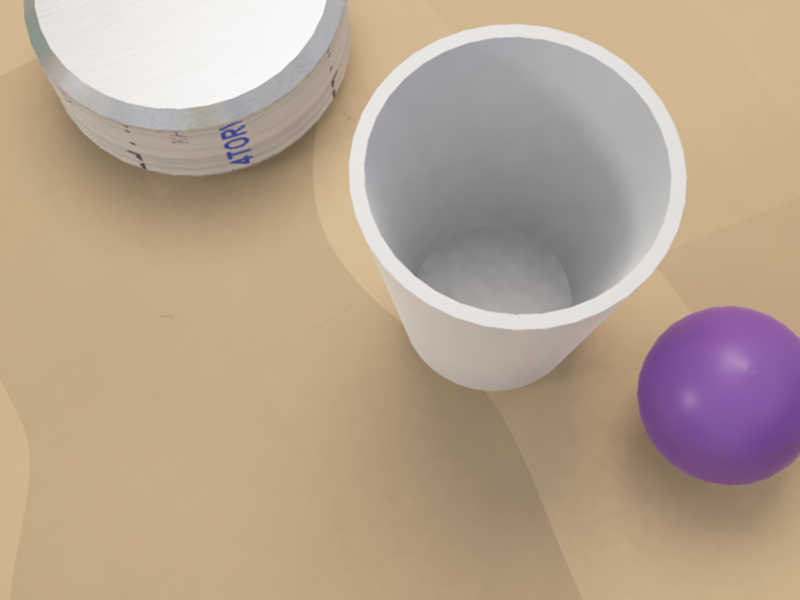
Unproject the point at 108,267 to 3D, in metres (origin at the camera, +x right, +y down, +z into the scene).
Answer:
(-0.079, -0.009, 0.325)

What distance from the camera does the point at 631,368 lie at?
314 mm

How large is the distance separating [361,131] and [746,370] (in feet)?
0.333

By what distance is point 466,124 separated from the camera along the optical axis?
0.280 m

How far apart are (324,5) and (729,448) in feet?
0.490

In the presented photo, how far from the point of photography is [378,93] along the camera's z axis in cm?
25.0

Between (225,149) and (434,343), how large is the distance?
0.279ft

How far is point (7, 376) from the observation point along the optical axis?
1.033 feet

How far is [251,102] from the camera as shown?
0.999ft

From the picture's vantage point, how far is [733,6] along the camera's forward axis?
13.82 inches

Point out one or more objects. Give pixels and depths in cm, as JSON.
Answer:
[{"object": "cup", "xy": [513, 196], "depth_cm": 30.9}]

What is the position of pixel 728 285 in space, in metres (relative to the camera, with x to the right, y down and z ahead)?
(0.088, -0.004, 0.322)

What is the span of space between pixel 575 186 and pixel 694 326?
0.144 feet

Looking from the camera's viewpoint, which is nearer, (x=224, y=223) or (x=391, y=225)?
(x=391, y=225)

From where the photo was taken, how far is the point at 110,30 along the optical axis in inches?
12.17

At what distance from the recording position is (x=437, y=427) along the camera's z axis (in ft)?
1.015

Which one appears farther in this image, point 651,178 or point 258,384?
point 258,384

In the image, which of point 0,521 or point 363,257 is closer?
point 0,521
